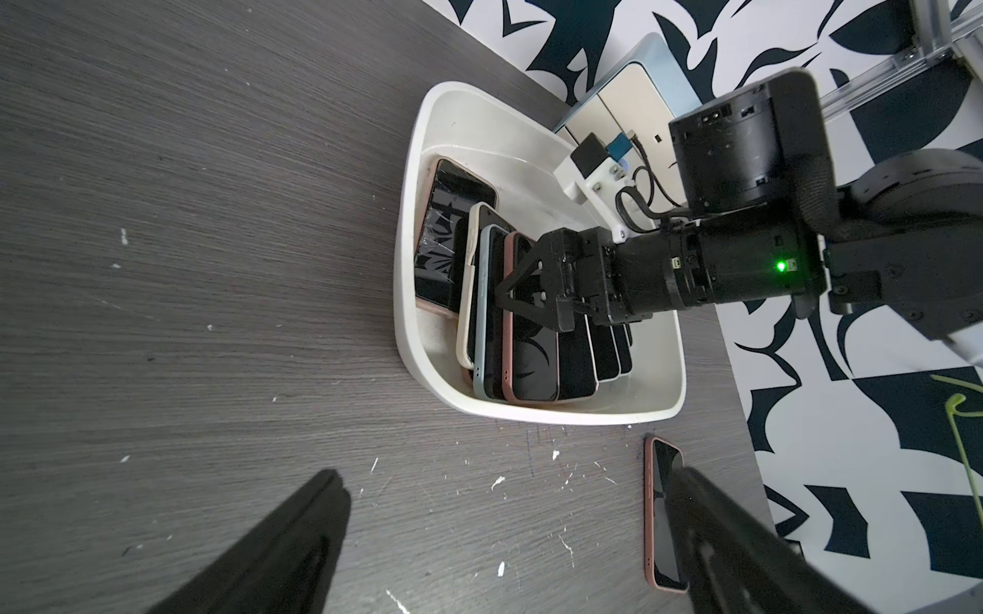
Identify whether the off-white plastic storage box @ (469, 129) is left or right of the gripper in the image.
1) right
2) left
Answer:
2
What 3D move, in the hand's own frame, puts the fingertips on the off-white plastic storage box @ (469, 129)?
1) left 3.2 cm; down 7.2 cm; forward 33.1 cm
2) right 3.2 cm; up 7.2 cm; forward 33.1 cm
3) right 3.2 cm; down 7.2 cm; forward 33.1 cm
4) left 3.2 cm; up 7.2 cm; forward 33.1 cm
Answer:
4
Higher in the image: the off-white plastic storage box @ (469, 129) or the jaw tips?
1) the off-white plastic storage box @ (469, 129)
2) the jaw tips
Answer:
1
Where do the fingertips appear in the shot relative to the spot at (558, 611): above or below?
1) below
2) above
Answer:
2
